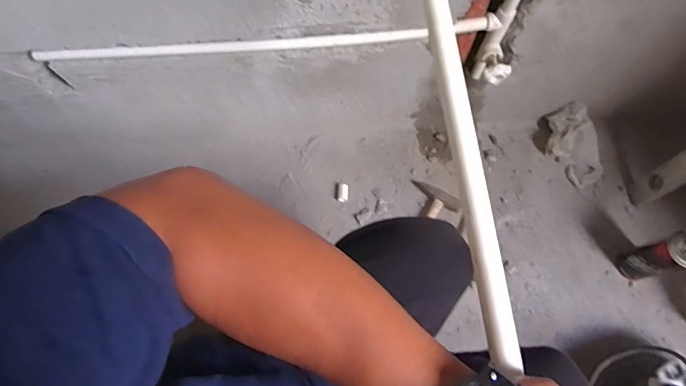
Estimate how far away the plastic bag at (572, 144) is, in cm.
97.1
